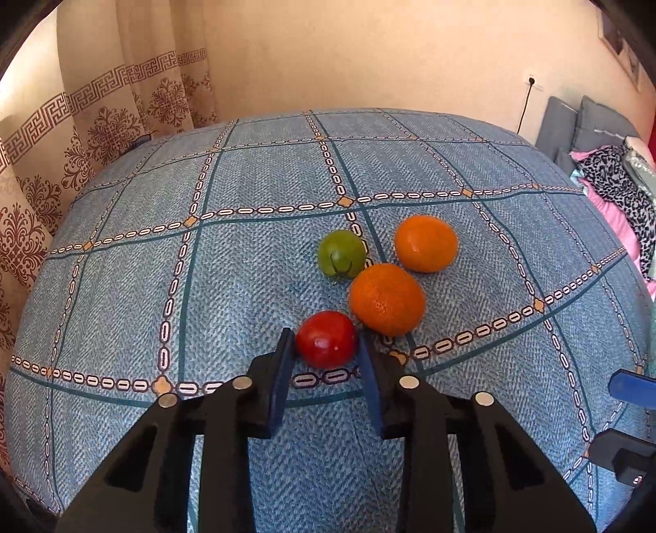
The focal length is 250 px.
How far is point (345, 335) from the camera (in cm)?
11.1
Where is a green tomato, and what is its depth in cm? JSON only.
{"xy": [341, 253], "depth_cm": 13.7}
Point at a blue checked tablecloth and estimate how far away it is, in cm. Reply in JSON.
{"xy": [246, 287], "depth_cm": 14.5}
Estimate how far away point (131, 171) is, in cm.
25.0
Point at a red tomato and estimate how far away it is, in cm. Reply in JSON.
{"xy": [326, 345], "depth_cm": 10.8}
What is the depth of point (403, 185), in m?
0.213
